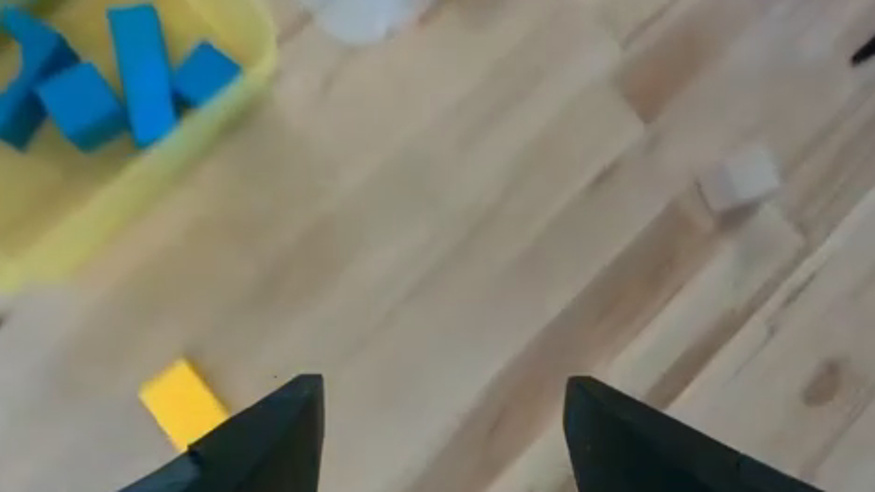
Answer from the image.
From the camera's view, is it false that the blue block @ 8,115 is to the right of the gripper?
=> Yes.
From the camera's perspective, if the gripper moves sideways to knock the blue cube @ 79,98 aside, is the gripper side closest to the blue cube @ 79,98 its right or left?
=> Left.
If the blue block @ 8,115 were nudged slightly to the left from the camera's view, would the blue block @ 8,115 and the yellow block @ 186,408 end up closer together or further apart?
=> Further apart.
